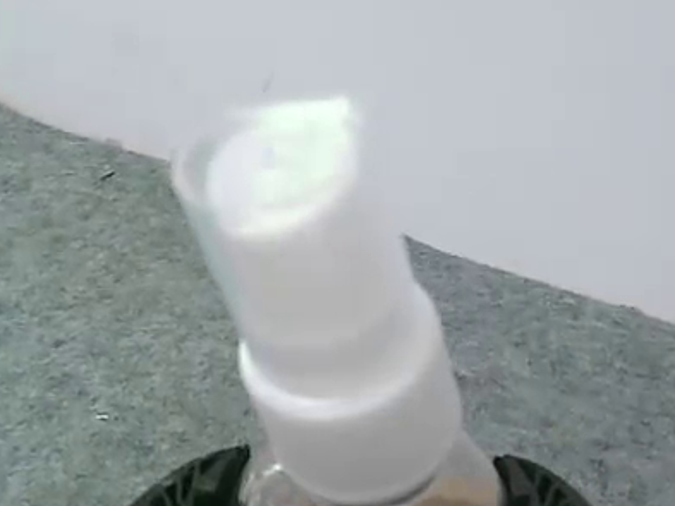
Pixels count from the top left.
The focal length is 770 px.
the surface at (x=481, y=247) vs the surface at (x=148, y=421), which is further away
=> the surface at (x=481, y=247)
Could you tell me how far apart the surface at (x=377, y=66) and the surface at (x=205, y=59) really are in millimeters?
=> 95 mm
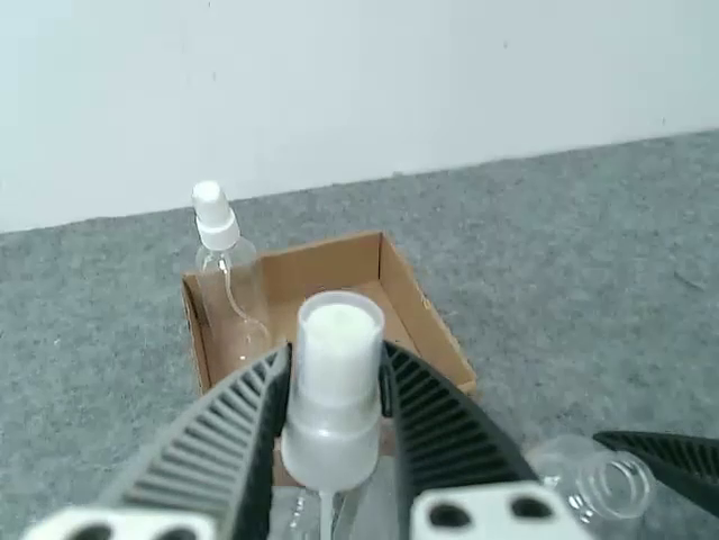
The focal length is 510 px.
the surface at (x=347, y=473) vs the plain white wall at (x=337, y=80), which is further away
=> the plain white wall at (x=337, y=80)
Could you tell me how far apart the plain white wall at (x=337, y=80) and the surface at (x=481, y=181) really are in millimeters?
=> 193 mm
